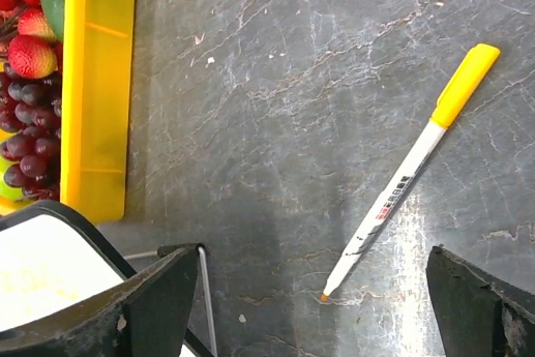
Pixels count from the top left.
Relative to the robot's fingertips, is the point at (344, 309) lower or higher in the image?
Lower.
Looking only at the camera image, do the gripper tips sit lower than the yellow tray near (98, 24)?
Yes.
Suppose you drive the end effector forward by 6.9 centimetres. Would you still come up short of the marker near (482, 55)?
Yes.
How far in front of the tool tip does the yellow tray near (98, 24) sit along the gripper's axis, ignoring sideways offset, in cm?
26.4 centimetres.
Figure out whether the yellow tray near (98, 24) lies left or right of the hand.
Left.
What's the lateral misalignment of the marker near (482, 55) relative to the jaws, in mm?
Right 83 millimetres.
